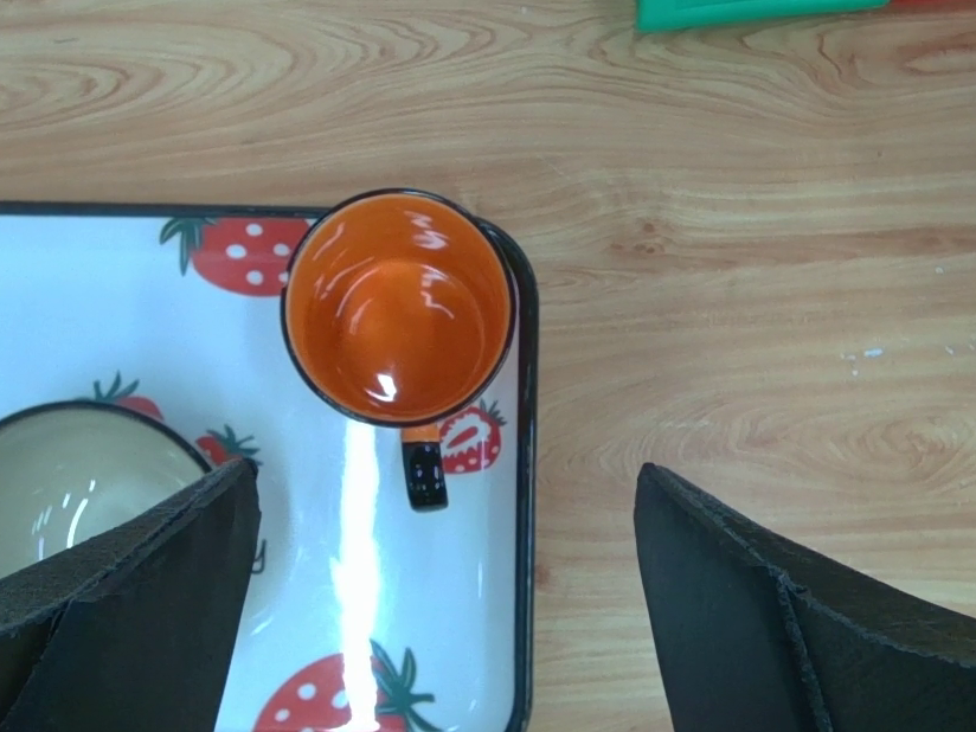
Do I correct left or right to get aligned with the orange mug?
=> left
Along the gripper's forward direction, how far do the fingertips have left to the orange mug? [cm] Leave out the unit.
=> 18.8
